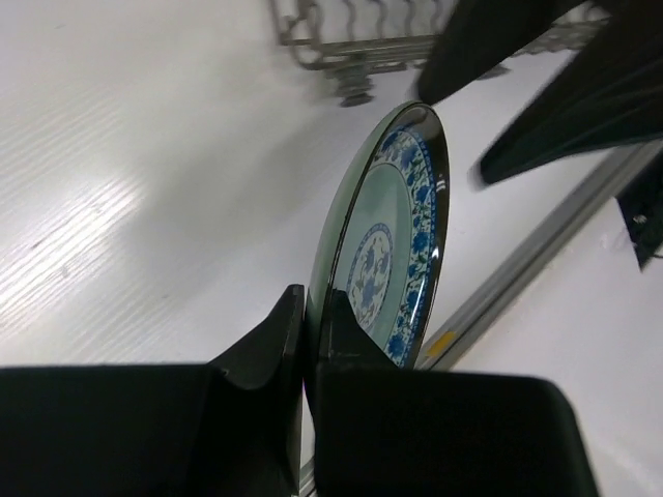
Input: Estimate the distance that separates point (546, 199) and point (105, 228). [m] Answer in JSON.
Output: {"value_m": 0.445}
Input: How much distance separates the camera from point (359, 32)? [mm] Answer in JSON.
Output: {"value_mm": 344}
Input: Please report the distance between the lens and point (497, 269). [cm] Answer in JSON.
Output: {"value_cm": 44.8}
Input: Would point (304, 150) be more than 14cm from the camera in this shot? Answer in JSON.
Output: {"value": true}
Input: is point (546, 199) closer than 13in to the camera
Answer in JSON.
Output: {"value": false}
